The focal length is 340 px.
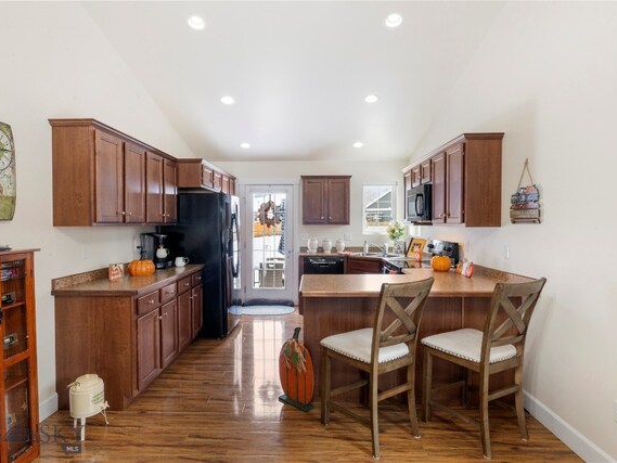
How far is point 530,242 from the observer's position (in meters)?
2.68

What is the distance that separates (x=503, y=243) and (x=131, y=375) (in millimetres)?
3280

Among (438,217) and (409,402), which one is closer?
(409,402)

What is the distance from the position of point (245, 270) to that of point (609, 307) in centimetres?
495

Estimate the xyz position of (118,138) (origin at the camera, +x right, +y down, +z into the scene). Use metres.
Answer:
(-1.63, -0.80, 2.89)

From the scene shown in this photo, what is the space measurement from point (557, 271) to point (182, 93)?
4.06 m

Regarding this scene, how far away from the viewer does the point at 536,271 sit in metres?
2.62

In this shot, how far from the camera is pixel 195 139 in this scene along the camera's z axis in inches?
200

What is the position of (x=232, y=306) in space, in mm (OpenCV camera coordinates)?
(-1082, 1063, 4831)

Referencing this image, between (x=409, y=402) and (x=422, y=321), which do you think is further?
(x=422, y=321)

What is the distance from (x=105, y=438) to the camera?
228cm

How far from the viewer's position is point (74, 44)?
110 inches

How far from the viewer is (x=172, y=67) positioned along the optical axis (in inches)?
141

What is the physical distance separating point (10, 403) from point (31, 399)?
11 centimetres

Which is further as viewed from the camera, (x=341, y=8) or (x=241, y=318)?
(x=241, y=318)

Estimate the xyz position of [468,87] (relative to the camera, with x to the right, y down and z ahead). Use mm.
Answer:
(1682, -1515, 3628)

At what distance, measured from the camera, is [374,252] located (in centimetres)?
588

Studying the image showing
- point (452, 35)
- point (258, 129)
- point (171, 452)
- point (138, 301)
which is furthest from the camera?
point (258, 129)

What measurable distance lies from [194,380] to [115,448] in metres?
0.97

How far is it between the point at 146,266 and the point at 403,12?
341 cm

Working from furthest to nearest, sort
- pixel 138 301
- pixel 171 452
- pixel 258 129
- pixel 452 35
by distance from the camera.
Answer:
1. pixel 258 129
2. pixel 452 35
3. pixel 138 301
4. pixel 171 452

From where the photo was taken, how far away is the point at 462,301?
2.76m

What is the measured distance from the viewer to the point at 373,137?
511cm
